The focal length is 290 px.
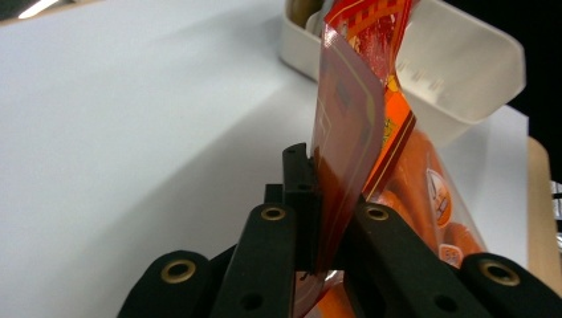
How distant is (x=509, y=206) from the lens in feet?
0.94

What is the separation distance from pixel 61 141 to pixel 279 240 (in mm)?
214

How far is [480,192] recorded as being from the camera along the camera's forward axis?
0.944 ft

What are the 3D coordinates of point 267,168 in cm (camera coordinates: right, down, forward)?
(-1.2, 0.8, 23.7)

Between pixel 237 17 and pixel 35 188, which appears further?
pixel 237 17

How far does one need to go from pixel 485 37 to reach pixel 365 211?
34.8 centimetres

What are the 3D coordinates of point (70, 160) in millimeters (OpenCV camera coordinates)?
(-146, 1, 198)

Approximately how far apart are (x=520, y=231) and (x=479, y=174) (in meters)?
0.06

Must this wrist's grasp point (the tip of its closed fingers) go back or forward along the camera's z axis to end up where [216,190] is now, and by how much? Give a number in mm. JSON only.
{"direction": "forward", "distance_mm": 101}

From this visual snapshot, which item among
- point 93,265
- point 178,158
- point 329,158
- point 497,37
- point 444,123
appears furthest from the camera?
point 497,37

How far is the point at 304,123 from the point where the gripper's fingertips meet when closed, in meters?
0.17

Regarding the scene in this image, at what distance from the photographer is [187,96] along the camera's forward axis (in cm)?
26.4

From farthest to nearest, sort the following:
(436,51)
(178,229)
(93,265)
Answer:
(436,51)
(178,229)
(93,265)

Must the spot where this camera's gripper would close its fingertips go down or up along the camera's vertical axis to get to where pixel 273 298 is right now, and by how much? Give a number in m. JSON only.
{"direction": "down", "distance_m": 0.016}

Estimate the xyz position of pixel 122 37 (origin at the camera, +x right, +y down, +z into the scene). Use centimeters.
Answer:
(-16.0, -12.3, 28.9)

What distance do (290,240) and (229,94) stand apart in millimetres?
236

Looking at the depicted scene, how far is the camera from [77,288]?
15.6 cm

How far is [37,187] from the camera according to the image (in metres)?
0.18

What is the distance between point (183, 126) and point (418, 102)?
0.702ft

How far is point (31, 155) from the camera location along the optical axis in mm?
193

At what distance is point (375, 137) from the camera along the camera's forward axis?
0.06 m

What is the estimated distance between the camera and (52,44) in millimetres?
260

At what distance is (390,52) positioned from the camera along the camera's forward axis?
0.14 meters

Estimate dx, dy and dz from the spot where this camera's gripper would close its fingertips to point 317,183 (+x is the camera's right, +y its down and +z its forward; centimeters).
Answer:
(0.1, 0.0, -2.7)

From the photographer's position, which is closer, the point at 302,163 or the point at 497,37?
the point at 302,163

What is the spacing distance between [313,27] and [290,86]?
0.06 meters

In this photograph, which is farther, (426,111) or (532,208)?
(532,208)
